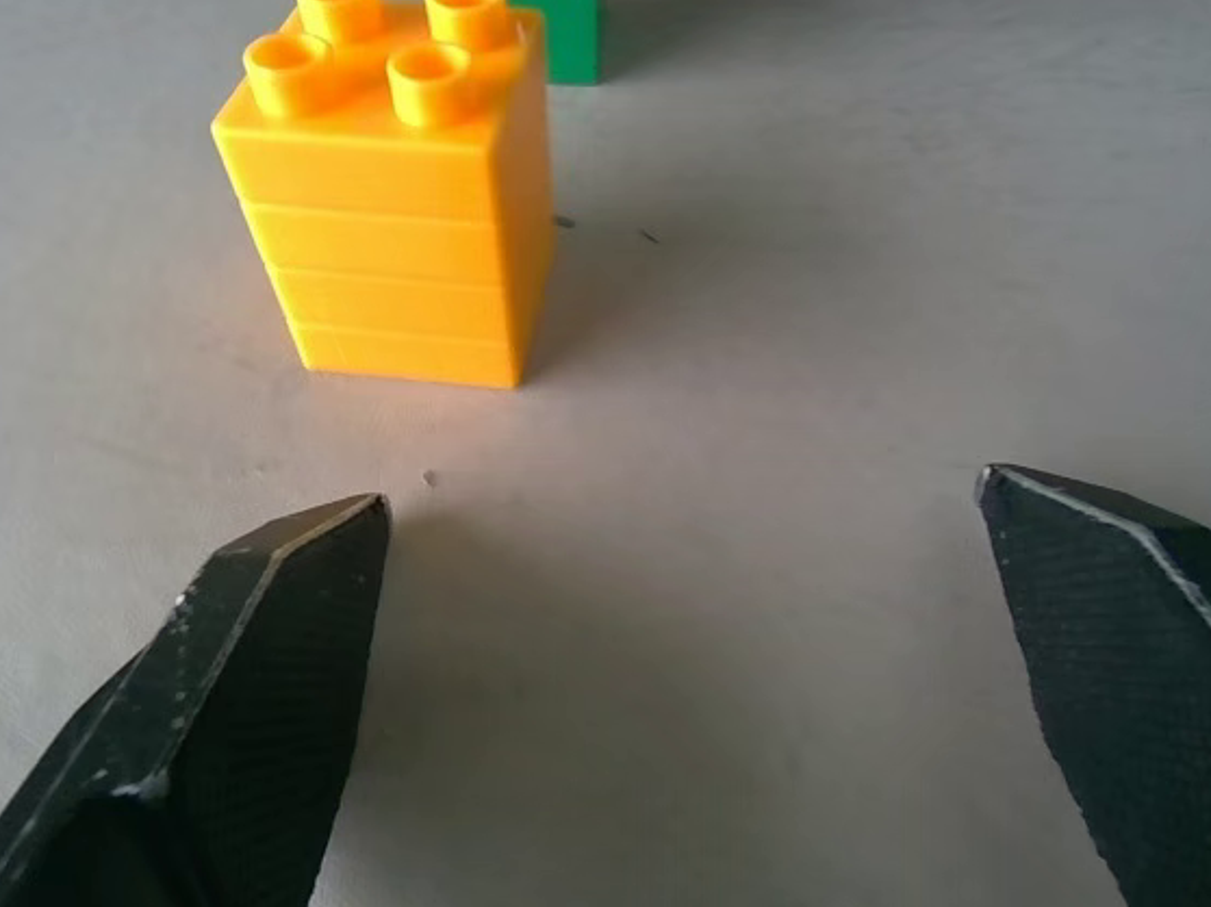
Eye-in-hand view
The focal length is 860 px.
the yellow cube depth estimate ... 96 mm
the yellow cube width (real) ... 39 mm
